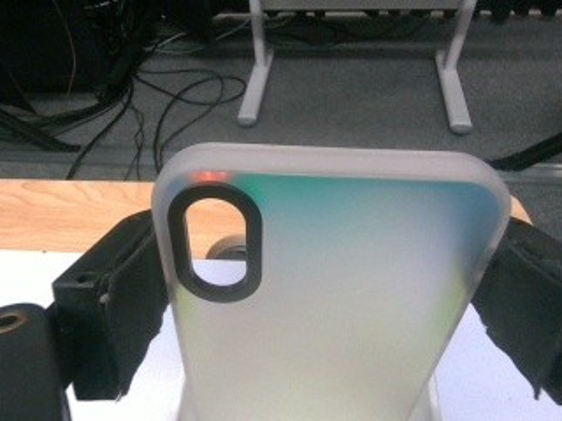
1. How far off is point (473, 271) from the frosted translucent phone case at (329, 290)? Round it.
3 centimeters
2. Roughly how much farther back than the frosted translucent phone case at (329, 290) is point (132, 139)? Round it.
130 centimeters
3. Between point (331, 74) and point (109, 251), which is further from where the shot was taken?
point (331, 74)
